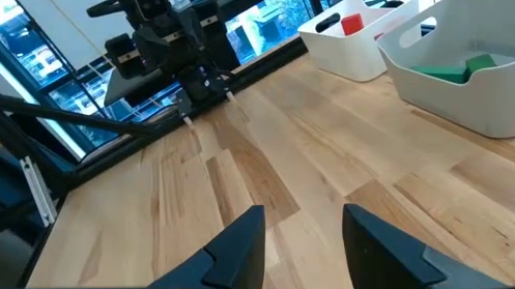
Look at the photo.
In the plane at right angles to the fingers, the tool must move to align with the green block at 450,71 by 0.197 m right and 0.014 m up.
The estimated depth of the green block at 450,71 from the camera is 0.400 m.
